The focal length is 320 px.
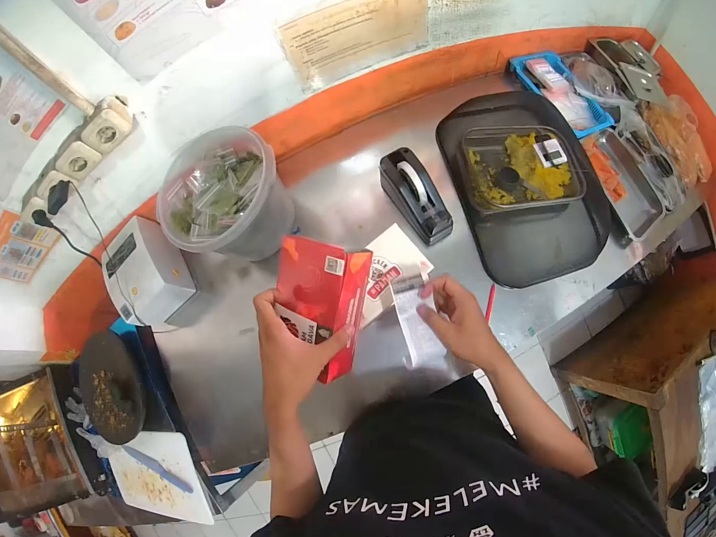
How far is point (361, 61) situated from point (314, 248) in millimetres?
474

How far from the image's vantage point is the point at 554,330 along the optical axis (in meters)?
1.370

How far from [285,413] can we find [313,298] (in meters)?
0.145

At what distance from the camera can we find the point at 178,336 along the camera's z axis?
2.496ft

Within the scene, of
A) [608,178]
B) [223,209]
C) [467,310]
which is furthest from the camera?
[608,178]

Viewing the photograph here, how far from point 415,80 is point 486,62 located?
0.244 m

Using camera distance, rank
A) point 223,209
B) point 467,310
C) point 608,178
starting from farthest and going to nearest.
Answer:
point 608,178
point 223,209
point 467,310

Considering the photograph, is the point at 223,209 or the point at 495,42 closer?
the point at 223,209

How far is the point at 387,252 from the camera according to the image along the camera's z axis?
1.843ft

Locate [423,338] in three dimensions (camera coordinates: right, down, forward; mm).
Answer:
(92, 98, 431)

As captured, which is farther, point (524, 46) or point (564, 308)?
point (524, 46)

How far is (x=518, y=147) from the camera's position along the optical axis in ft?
2.176

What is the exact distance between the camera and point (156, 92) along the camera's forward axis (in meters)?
0.416

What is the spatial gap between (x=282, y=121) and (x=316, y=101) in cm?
9.0

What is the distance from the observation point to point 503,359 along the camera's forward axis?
37.9 cm

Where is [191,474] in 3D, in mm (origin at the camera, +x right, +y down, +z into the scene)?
(-474, 567, 652)

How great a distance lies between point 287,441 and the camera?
0.340 meters

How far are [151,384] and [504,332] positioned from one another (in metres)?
0.945

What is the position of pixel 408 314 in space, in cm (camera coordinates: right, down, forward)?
(7.2, 6.5, 44.0)

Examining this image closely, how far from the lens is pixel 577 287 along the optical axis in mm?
609

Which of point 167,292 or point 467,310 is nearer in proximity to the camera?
point 467,310

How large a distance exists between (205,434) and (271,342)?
0.593 m

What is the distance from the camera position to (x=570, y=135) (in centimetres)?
59.2
